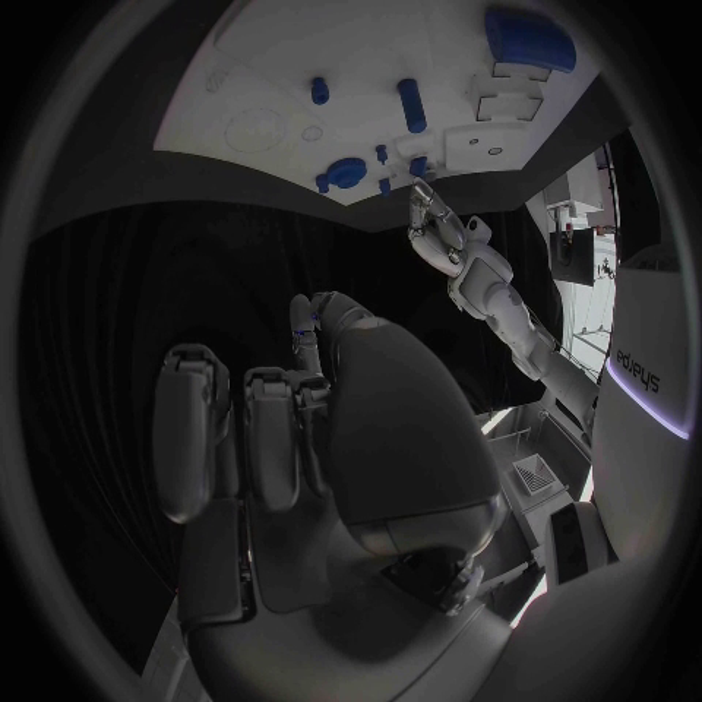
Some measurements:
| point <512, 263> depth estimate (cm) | 99.2 |
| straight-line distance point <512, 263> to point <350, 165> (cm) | 137.5 |
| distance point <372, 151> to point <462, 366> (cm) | 118.1 |
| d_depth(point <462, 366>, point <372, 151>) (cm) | 89.9 |
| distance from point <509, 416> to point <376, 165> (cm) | 316.1 |
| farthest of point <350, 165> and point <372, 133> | point <350, 165> |
